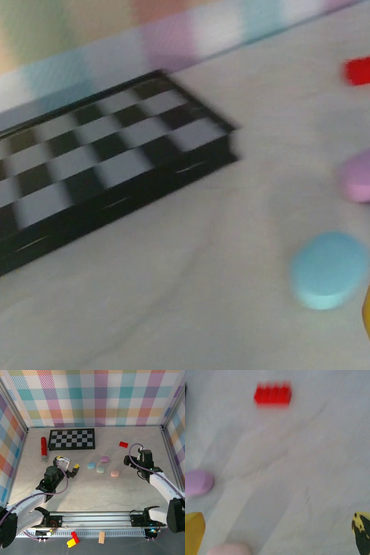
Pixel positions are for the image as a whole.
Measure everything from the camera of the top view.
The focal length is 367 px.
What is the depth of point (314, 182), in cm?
34.4
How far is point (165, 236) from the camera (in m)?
0.325
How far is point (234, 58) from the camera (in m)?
0.574
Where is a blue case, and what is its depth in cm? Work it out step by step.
Position in the image: (330, 267)
Endpoints: (298, 299), (357, 240)
Apparent size = sqrt((357 - 298)^2 + (299 - 240)^2) = 83 px
Physical size ≈ 6.1 cm
Depth = focal length * physical size / apparent size = 367 * 6.1 / 83 = 27.0 cm
